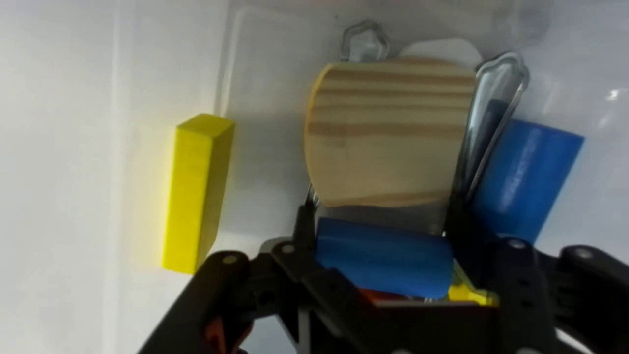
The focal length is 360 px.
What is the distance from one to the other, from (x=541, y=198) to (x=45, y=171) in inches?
8.50

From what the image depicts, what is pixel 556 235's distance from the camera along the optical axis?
20.5 cm

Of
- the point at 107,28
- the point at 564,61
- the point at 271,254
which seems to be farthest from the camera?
the point at 564,61

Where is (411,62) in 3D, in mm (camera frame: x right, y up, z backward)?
(39, 48, -148)

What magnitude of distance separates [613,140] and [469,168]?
89mm

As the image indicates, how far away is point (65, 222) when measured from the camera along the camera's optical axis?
0.17 metres

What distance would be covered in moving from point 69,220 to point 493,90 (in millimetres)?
206

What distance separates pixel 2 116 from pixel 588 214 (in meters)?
0.29

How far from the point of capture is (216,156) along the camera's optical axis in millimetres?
140

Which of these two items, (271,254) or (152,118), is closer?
(271,254)

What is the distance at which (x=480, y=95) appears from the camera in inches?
6.18

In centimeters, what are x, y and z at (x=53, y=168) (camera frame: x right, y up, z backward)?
(-11.9, 0.5, -16.3)

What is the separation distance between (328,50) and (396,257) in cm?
9.2

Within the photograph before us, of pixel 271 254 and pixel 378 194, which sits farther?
pixel 378 194

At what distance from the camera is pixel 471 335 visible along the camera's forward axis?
0.09 metres

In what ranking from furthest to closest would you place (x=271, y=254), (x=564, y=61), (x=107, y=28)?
(x=564, y=61), (x=107, y=28), (x=271, y=254)

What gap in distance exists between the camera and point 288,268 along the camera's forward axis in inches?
4.36

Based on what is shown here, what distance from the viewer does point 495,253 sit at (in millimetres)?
118

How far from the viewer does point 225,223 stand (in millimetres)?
180

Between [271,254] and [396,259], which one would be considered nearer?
[271,254]

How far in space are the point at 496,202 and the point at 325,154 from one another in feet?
0.25

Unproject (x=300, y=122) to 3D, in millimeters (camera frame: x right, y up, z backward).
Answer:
(-7, 26, -165)

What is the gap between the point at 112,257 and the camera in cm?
18.5
